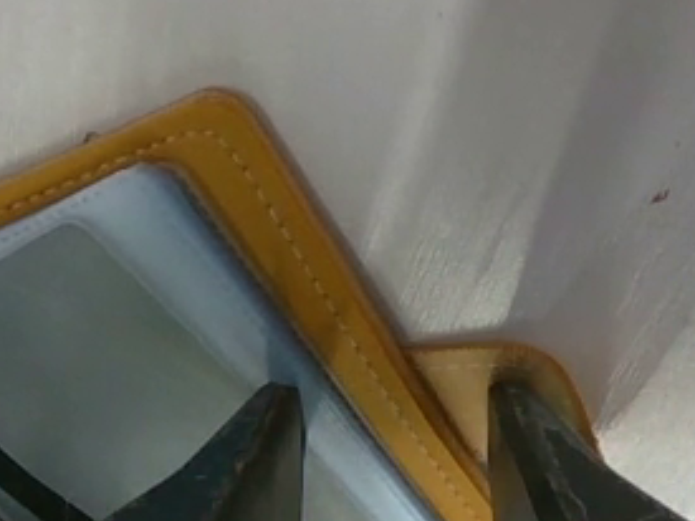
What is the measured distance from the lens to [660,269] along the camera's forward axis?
0.133 meters

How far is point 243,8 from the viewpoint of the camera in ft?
0.413

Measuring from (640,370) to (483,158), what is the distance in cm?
3.8

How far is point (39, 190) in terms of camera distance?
14.7 centimetres

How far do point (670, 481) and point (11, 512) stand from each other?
0.353 ft

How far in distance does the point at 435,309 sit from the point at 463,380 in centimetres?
1.2

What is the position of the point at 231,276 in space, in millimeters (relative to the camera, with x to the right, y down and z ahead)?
(-15, 2, 145)

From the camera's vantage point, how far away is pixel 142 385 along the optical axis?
0.524ft

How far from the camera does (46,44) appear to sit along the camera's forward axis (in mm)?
135

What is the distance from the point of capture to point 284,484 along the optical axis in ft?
0.420

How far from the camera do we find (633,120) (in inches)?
4.79

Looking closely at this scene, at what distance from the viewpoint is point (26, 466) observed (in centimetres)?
17.6

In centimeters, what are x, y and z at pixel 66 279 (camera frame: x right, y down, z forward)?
(-3.8, 0.3, 15.1)

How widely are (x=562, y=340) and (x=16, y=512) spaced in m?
0.099

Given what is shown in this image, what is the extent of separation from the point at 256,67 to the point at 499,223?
0.035 metres

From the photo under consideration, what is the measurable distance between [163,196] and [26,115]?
2.1 cm

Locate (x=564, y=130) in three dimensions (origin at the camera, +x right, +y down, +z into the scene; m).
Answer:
(0.025, -0.015, 0.125)

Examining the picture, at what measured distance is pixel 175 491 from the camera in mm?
103
